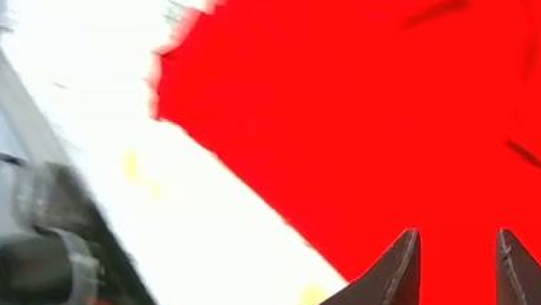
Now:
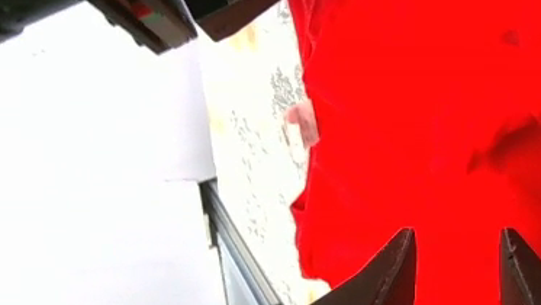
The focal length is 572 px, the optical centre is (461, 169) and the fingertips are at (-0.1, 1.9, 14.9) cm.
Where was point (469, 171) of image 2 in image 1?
[398, 31]
